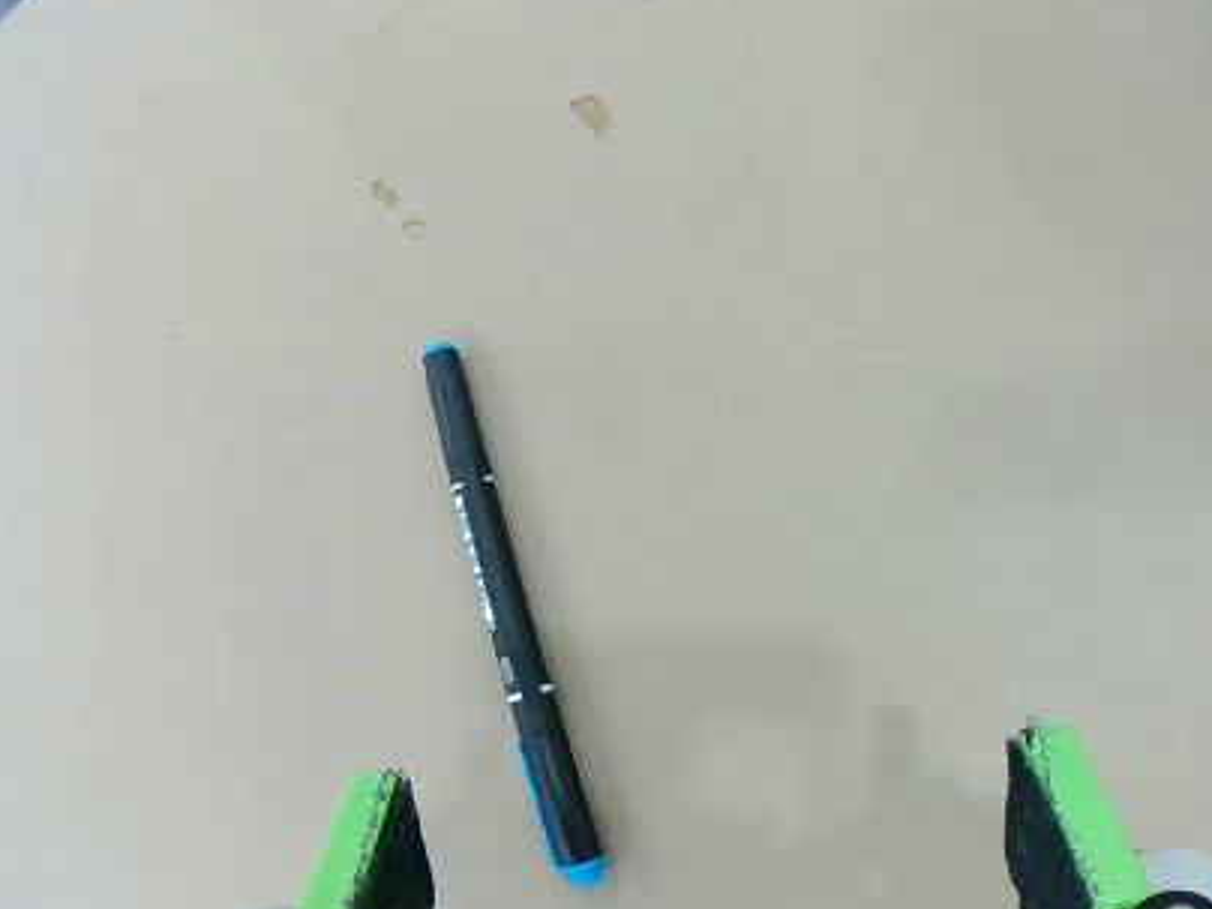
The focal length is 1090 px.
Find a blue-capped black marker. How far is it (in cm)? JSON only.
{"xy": [556, 781], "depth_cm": 23.8}
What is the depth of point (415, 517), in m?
0.259
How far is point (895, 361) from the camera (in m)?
0.244
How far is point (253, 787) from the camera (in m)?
0.259
